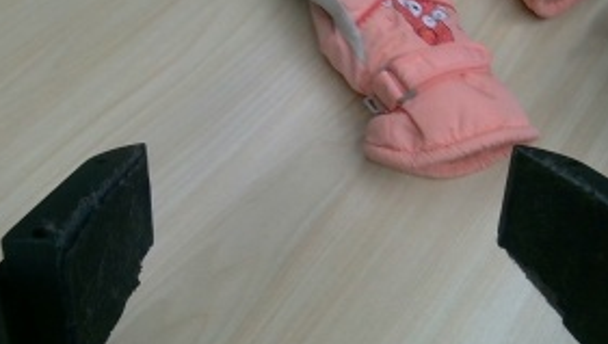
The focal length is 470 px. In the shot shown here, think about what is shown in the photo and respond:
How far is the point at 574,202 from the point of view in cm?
7.9

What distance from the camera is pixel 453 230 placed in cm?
28.4

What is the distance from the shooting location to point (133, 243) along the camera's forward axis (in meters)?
0.085

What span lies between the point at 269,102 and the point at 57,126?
133mm

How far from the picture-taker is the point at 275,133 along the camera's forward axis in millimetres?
296

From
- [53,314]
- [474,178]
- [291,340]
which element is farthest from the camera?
[474,178]

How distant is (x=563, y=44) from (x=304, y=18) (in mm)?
192

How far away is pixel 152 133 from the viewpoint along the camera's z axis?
28.8cm

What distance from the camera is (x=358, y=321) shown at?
260mm

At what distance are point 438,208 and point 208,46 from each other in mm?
184

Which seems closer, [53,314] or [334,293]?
[53,314]

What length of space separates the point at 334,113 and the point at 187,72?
0.333 ft

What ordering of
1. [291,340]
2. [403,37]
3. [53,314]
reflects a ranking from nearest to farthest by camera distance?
[53,314]
[291,340]
[403,37]

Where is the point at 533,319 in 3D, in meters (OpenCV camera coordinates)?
(0.127, 0.081, 0.269)

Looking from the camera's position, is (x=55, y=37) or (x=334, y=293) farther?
(x=55, y=37)

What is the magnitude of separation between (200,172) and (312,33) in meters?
0.128

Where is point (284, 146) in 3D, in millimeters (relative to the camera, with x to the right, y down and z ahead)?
(-12, -16, 293)

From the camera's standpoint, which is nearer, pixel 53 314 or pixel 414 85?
pixel 53 314

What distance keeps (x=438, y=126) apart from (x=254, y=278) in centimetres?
13.1

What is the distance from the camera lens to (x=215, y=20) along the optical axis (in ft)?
1.060

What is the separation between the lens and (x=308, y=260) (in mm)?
269

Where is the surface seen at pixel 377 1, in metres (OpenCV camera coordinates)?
(0.045, -0.104, 0.280)

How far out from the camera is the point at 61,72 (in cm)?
29.7
